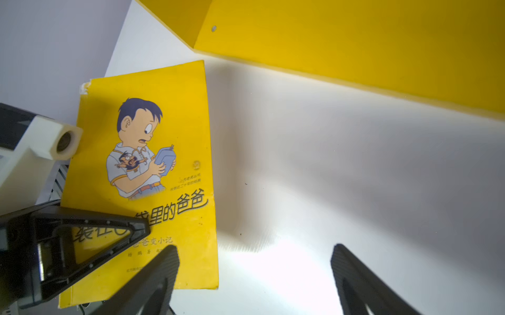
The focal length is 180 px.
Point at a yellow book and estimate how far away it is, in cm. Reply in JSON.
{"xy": [141, 168], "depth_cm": 18.4}
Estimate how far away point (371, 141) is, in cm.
16.7
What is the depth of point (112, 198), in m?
0.178
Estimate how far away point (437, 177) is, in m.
0.143
